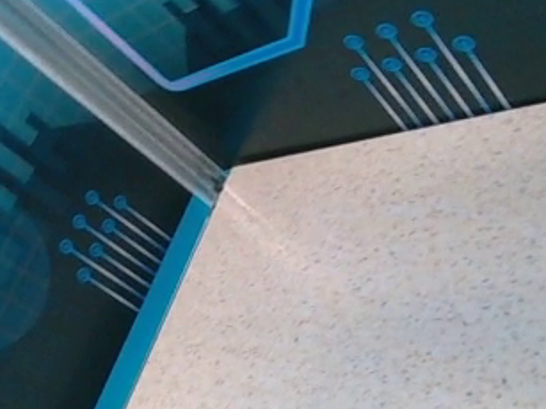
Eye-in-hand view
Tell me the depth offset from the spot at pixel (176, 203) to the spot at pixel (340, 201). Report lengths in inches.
approx. -8.2 inches
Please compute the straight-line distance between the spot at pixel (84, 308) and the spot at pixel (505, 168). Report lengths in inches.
approx. 20.0 inches
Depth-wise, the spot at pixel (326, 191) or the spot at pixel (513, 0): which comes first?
the spot at pixel (513, 0)
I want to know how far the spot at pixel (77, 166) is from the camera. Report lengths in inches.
approx. 34.1 inches
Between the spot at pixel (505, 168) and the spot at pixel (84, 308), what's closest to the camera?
the spot at pixel (505, 168)
